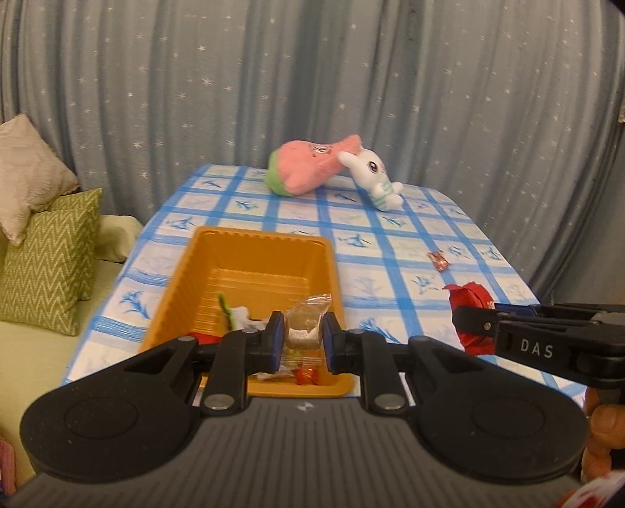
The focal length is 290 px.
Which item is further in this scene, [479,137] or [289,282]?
[479,137]

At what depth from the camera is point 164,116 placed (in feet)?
2.651

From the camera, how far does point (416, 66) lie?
697 mm

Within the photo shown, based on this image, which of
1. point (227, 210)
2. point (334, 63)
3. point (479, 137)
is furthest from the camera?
point (479, 137)

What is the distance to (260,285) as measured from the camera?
446 millimetres

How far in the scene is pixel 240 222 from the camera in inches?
23.20

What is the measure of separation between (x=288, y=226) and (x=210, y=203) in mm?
199

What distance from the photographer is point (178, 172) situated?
0.925 m

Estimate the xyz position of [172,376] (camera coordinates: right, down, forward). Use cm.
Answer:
(-3.6, 3.5, 6.8)

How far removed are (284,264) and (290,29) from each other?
69.5 centimetres

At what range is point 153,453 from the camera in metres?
0.040

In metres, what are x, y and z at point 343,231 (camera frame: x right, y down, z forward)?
(0.082, -0.033, 0.606)

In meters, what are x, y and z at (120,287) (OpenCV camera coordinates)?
(-0.285, 0.062, 0.384)

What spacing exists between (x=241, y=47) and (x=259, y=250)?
25.38 inches

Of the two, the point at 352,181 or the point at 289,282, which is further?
the point at 352,181

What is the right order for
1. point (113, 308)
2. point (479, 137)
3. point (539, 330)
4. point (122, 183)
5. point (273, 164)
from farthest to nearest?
point (122, 183)
point (479, 137)
point (273, 164)
point (113, 308)
point (539, 330)

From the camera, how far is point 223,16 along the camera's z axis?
632mm

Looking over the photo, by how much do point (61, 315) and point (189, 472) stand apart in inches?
34.66

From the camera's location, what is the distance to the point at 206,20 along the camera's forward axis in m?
0.636

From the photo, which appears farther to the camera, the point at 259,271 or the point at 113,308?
the point at 259,271

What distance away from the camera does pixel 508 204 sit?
1051mm

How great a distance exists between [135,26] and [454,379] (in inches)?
41.96

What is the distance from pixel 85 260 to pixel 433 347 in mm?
994
